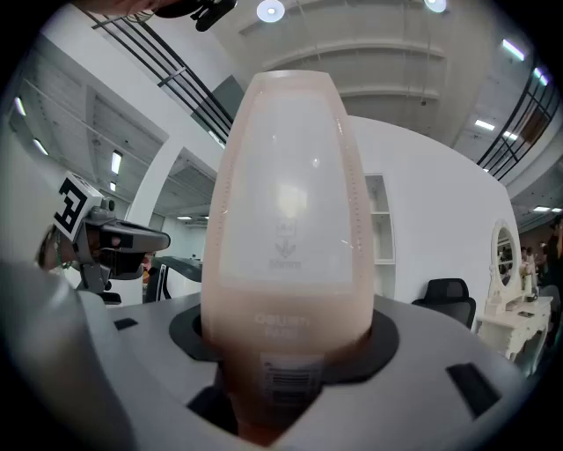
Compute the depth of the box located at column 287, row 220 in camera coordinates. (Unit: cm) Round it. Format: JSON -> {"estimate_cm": 7}
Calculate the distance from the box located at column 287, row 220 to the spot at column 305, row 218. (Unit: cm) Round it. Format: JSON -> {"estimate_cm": 1}
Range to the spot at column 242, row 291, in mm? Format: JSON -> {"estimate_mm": 62}
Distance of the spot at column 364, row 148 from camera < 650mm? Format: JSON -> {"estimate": false}
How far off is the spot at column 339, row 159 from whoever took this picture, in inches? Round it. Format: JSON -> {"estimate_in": 3}
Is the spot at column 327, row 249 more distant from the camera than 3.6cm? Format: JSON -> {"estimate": true}
